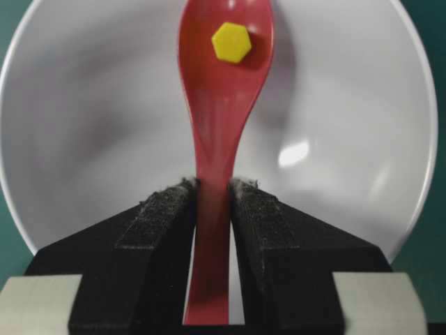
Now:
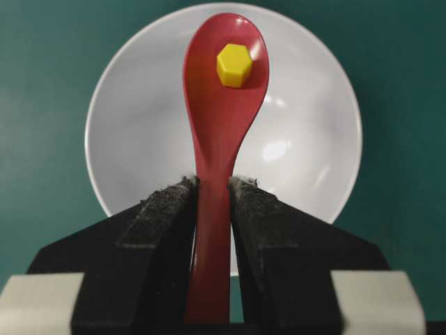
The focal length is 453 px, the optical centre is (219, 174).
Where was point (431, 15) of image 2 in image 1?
out of view
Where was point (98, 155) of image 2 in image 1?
[24, 169]
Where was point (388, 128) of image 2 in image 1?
out of view
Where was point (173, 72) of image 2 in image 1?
[138, 26]
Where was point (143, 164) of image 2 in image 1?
[101, 165]
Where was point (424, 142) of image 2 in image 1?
out of view
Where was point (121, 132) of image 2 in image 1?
[62, 125]
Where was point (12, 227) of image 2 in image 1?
out of view
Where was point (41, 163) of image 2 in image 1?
out of view
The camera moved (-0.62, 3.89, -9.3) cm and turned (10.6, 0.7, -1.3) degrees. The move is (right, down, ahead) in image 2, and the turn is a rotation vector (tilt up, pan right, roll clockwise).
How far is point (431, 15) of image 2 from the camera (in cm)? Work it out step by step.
Match in image 1: out of view, so can't triangulate
Depth by eye ≈ 32.9 cm
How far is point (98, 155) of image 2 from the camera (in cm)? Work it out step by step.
Match in image 1: (24, 169)
Lens distortion: small
Without the rotation = (24, 169) rotated by (-10.6, -0.7, 1.3) degrees = (14, 249)
Shift in y = 249 − 155 = 94 px
Pixels from centre = 249 − 174 = 75 px
Depth = (focal length × move down − pixels from centre × move ahead) ÷ shift = (453 × 3.89 − 75 × (-9.3)) ÷ 94 = (1762.17 − (-697.5)) ÷ 94 = 2459.67 ÷ 94 = 26.2 cm
